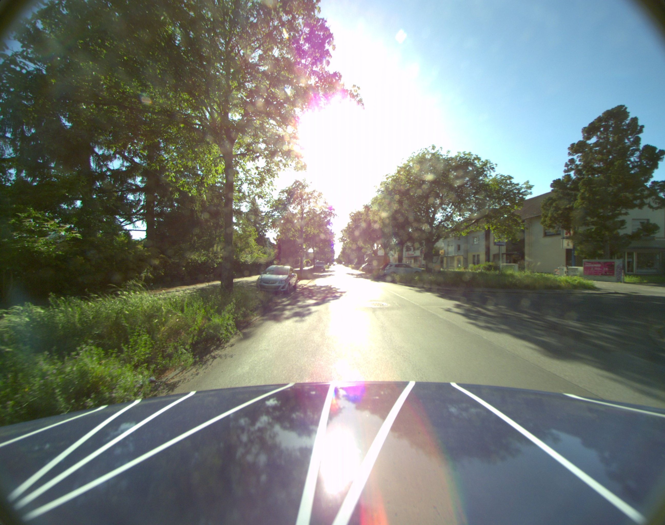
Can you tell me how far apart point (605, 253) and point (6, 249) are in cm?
3261

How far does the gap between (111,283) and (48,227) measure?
291 centimetres

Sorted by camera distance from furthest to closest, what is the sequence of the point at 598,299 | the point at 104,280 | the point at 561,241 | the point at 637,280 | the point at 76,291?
the point at 561,241
the point at 637,280
the point at 598,299
the point at 104,280
the point at 76,291

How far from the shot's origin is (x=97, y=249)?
30.3 feet

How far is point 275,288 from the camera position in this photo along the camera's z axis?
11615 millimetres

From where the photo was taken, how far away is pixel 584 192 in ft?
63.5

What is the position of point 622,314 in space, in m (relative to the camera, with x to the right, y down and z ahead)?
(9.18, 1.57, 7.42)

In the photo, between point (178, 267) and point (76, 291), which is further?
point (178, 267)

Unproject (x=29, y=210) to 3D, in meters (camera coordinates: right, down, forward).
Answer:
(-9.71, -1.75, 7.46)

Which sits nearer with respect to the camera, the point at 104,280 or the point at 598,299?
the point at 104,280

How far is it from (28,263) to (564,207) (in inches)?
1197

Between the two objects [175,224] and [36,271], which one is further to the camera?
[175,224]

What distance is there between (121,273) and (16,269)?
320 centimetres

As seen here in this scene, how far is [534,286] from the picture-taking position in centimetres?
1326

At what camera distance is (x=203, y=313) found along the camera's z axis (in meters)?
5.57

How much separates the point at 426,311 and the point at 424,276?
38.3ft

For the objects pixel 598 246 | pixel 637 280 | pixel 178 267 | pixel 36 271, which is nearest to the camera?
pixel 36 271

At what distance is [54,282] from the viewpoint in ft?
25.4

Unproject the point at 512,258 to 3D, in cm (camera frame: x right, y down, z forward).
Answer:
(2206, -83, 2875)

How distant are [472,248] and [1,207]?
44424 millimetres

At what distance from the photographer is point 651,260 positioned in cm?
2256

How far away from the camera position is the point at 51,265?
7452 mm

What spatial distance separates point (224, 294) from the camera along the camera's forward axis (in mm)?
7783
